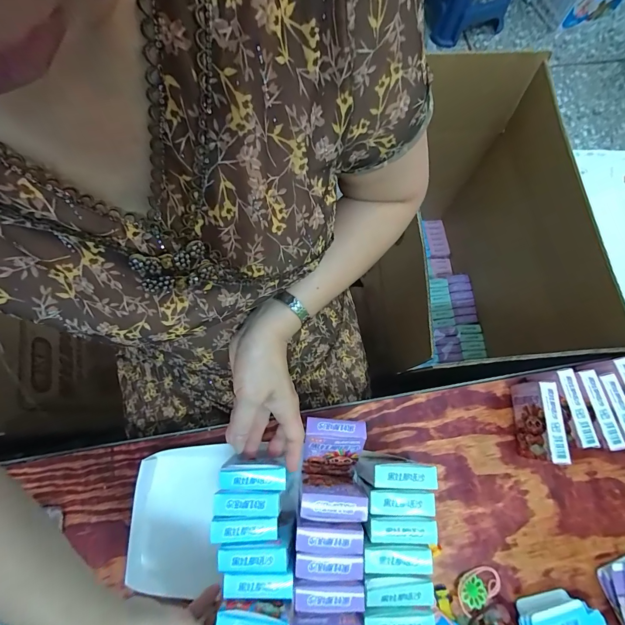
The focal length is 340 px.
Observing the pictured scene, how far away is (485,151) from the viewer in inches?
31.24

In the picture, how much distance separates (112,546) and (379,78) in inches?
21.97

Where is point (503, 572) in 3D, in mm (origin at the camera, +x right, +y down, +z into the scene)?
(231, 313, 411)

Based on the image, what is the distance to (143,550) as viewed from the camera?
406 millimetres

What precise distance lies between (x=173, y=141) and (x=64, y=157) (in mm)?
56

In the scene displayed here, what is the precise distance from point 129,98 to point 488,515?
54.4 centimetres

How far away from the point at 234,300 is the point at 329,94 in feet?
0.502

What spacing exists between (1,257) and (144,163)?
3.89 inches

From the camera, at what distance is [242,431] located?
1.043 ft

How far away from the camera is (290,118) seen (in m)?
0.203

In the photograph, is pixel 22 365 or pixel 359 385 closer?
pixel 359 385

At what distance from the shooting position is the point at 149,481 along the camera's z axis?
426 millimetres

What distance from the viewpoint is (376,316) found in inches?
28.86

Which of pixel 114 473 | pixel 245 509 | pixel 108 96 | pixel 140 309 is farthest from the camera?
pixel 114 473

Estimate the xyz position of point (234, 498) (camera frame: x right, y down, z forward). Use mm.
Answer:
(-78, 186, 341)

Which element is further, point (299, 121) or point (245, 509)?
point (245, 509)

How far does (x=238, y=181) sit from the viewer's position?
8.22 inches

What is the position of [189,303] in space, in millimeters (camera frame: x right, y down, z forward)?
(-92, -7, 255)

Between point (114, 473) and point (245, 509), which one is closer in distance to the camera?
point (245, 509)

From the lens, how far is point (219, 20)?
6.37 inches

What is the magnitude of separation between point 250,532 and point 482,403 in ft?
1.102

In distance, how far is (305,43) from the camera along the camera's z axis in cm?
18.2

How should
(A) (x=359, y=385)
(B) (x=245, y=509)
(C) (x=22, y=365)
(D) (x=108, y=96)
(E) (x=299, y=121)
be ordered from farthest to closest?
1. (C) (x=22, y=365)
2. (A) (x=359, y=385)
3. (B) (x=245, y=509)
4. (E) (x=299, y=121)
5. (D) (x=108, y=96)
